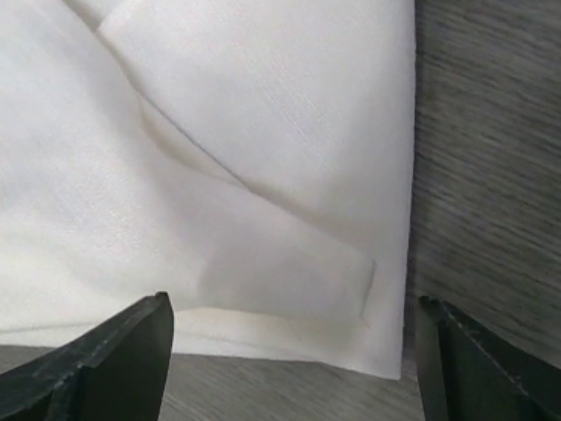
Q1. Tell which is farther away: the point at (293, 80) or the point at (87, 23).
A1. the point at (87, 23)

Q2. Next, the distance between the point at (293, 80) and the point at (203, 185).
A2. 4.5 centimetres

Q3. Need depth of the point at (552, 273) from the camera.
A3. 16.9 centimetres

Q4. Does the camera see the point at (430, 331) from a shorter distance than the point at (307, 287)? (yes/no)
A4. yes

